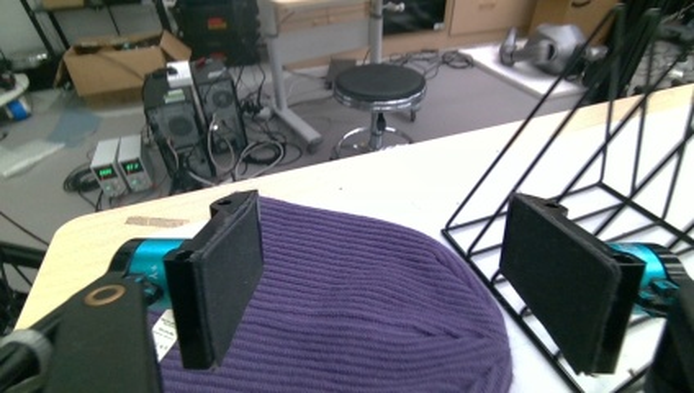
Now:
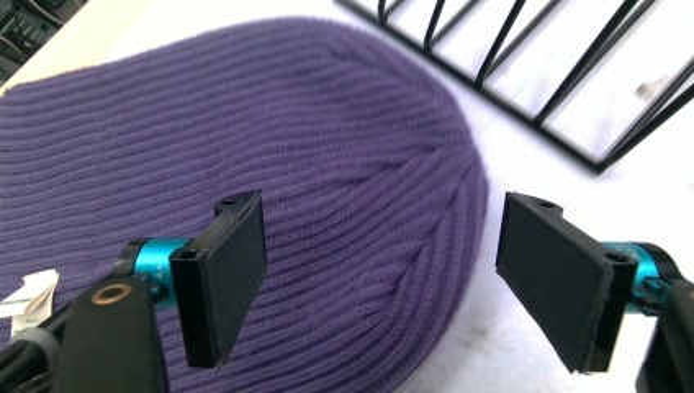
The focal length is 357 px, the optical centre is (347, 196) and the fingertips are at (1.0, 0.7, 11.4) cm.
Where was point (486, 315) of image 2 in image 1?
out of view
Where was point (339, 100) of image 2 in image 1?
[431, 284]
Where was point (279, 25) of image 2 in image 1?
[409, 231]
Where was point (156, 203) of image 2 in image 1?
[291, 289]
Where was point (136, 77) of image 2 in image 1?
[313, 219]
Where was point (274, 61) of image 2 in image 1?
[399, 247]
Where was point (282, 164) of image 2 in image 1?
[383, 302]
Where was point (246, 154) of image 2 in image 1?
[363, 287]
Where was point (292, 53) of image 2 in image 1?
[412, 248]
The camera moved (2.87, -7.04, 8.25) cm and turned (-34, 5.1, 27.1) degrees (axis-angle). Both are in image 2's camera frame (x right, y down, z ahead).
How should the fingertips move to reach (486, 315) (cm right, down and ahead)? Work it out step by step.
Match in image 1: out of view, so can't triangulate
Depth by eye ≈ 15.0 cm
Right of the camera = (x − centre x) × depth / focal length = (486 − 347) × 15.0 / 357 = 5.8 cm
Down from the camera = (y − centre y) × depth / focal length = (315 − 196) × 15.0 / 357 = 5.0 cm
Offset = (right, down, depth) − fingertips = (5.8, 5.0, 15.0) − (1.0, 0.7, 11.4) = (4.8, 4.3, 3.6) cm
Would closing now pinch that exact spot? no
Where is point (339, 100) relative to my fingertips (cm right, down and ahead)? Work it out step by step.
Match in image 1: (431, 284)
Lens distortion: small
Without the rotation = (431, 284) rotated by (34, -5.1, -27.1) degrees = (382, 29)
Parallax in y = 29 − 100 = -71 px
Pixels from centre = 29 − 196 = -167 px
Depth = (focal length × move down − pixels from centre × move ahead) / parallax = (357 × (-7.04) − (-167) × 8.25) / (-71) = (-2513.28 − (-1377.75)) / (-71) = -1135.53 / (-71) = 16.0 cm
Right of the camera = (x − centre x) × depth / focal length = (339 − 347) × 16.0 / 357 = -0.4 cm
Down from the camera = (y − centre y) × depth / focal length = (100 − 196) × 16.0 / 357 = -4.3 cm
Offset = (right, down, depth) − fingertips = (-0.4, -4.3, 16.0) − (1.0, 0.7, 11.4) = (-1.4, -5.0, 4.6) cm
Would closing now pinch that exact spot? no
